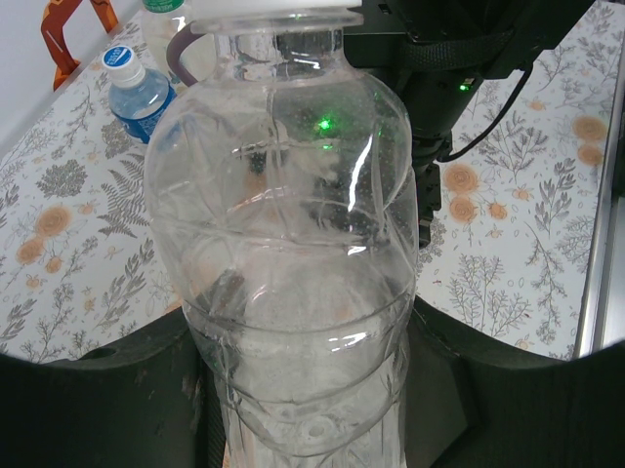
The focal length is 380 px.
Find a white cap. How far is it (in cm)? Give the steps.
Pixel: (127, 72)
Opposite edges: (109, 73), (137, 59)
Apparent span = √((137 - 109)² + (73 - 59)²) = 31 px
Real span ≈ 2.8 cm
Depth = focal length × real span / apparent span = 380 × 2.8 / 31 = 34.3 cm
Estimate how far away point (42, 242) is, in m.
0.44
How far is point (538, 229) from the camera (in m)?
0.41
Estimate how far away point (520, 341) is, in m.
0.37
